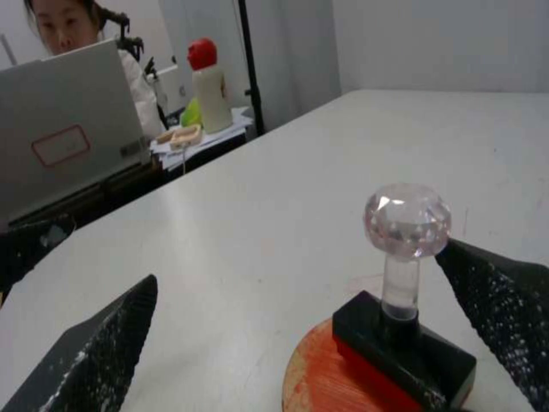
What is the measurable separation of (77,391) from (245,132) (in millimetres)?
658

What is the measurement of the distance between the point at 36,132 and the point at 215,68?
0.393 meters

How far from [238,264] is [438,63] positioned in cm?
37.6

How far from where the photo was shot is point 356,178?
0.280 meters

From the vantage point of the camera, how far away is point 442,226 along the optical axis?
0.286ft

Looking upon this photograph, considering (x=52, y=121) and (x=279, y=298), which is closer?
(x=279, y=298)

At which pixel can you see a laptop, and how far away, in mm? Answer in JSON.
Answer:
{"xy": [68, 137], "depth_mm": 581}

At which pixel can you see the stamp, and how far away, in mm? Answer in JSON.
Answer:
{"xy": [403, 320], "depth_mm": 105}

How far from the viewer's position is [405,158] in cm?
28.4

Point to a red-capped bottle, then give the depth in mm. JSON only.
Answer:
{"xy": [208, 86], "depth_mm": 703}

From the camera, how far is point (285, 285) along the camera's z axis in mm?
193

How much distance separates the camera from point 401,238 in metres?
0.088

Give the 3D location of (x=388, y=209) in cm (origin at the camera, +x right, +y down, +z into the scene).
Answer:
(3.8, 0.0, 9.2)

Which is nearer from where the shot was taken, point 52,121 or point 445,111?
point 445,111

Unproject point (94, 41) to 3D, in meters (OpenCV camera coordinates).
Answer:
(-0.592, -0.410, 0.899)

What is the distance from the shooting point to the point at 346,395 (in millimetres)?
113

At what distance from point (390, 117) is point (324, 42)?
29.0 centimetres

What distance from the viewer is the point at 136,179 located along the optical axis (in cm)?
64.9

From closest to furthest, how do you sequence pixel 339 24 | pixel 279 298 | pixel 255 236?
pixel 279 298 < pixel 255 236 < pixel 339 24

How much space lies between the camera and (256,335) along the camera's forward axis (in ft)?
0.553
